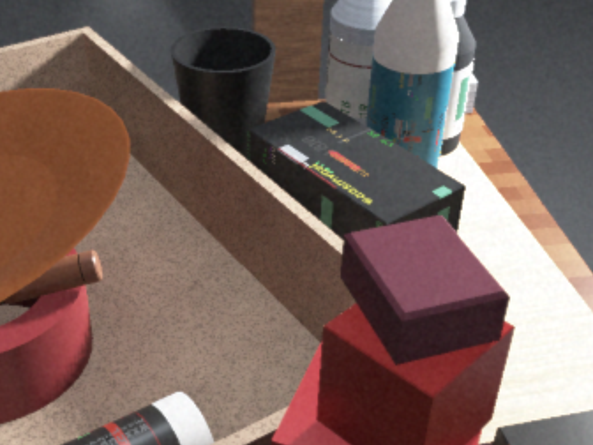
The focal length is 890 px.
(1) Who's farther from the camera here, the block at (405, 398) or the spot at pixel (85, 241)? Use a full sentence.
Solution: Depth comparison of the block at (405, 398) and the spot at pixel (85, 241): the farther is the spot at pixel (85, 241).
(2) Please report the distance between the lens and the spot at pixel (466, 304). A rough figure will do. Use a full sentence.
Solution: The spot at pixel (466, 304) sits 237 mm from the camera.
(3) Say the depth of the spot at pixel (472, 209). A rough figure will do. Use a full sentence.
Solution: The estimated depth of the spot at pixel (472, 209) from the camera is 617 mm.
